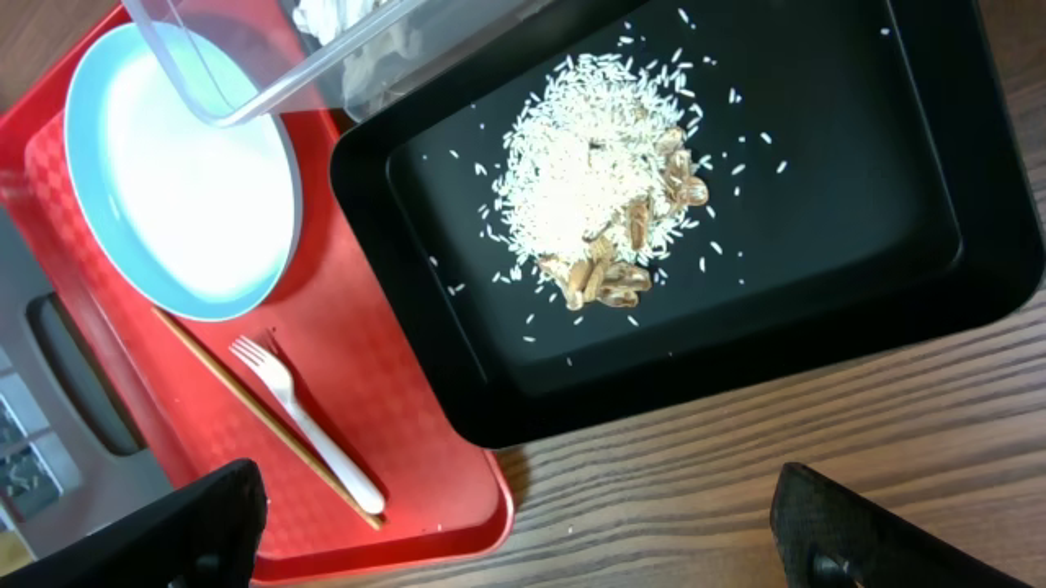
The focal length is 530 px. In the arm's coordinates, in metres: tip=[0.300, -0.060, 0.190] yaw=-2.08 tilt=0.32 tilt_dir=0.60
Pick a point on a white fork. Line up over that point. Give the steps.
White fork: pixel (270, 369)
Going straight down, the gripper lands at: (626, 257)
Error right in the image ≈ -0.243 m
Error up in the image ≈ -0.099 m
Image right, in the arm's axes = (cos(yaw), sin(yaw)) = (cos(-2.08), sin(-2.08)) = (-0.487, -0.873)
Image up, in the arm's axes = (-sin(yaw), cos(yaw)) = (0.873, -0.487)
Move = error right * image right + error up * image up = -0.243 * (-0.487, -0.873) + (-0.099) * (0.873, -0.487) = (0.032, 0.260) m
New position = tip + move = (0.300, -0.060) + (0.032, 0.260) = (0.332, 0.200) m
Distance to move = sqrt(0.032^2 + 0.260^2) = 0.262 m
Lined up already (within 0.02 m)? 0.262 >= 0.02, so no
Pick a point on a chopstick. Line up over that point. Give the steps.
Chopstick: pixel (255, 407)
Going straight down, the gripper lands at: (626, 257)
Error right in the image ≈ -0.262 m
Error up in the image ≈ -0.131 m
Image right, in the arm's axes = (cos(yaw), sin(yaw)) = (cos(-2.08), sin(-2.08)) = (-0.487, -0.873)
Image up, in the arm's axes = (-sin(yaw), cos(yaw)) = (0.873, -0.487)
Move = error right * image right + error up * image up = -0.262 * (-0.487, -0.873) + (-0.131) * (0.873, -0.487) = (0.013, 0.293) m
New position = tip + move = (0.300, -0.060) + (0.013, 0.293) = (0.313, 0.233) m
Distance to move = sqrt(0.013^2 + 0.293^2) = 0.293 m
Lined up already (within 0.02 m)? 0.293 >= 0.02, so no
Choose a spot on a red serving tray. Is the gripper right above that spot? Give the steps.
Red serving tray: pixel (324, 317)
Going straight down, the gripper lands at: (626, 257)
Error right in the image ≈ -0.197 m
Error up in the image ≈ -0.056 m
Image right, in the arm's axes = (cos(yaw), sin(yaw)) = (cos(-2.08), sin(-2.08)) = (-0.487, -0.873)
Image up, in the arm's axes = (-sin(yaw), cos(yaw)) = (0.873, -0.487)
Move = error right * image right + error up * image up = -0.197 * (-0.487, -0.873) + (-0.056) * (0.873, -0.487) = (0.047, 0.199) m
New position = tip + move = (0.300, -0.060) + (0.047, 0.199) = (0.347, 0.139) m
Distance to move = sqrt(0.047^2 + 0.199^2) = 0.204 m
Lined up (within 0.02 m)? 0.204 >= 0.02, so no
